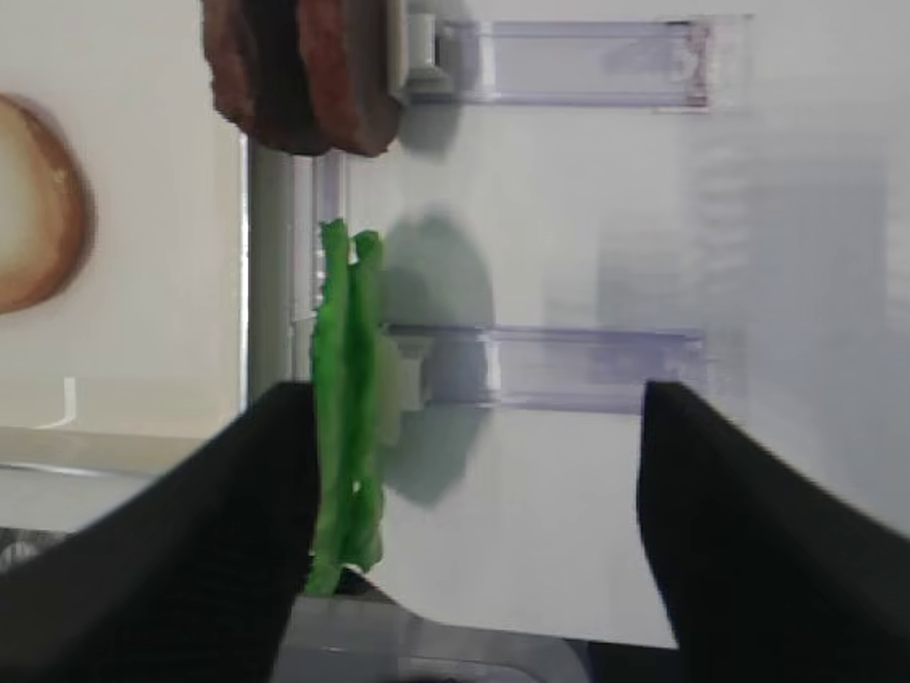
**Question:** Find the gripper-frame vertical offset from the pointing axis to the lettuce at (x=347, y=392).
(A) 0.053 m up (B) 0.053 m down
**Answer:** (B) 0.053 m down

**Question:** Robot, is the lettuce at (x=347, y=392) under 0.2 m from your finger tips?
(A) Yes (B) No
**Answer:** (A) Yes

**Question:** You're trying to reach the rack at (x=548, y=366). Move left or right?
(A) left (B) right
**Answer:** (B) right

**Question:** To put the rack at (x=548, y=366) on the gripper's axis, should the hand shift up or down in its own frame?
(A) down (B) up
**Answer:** (A) down

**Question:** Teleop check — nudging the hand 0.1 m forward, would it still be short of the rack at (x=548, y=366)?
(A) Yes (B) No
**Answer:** (A) Yes

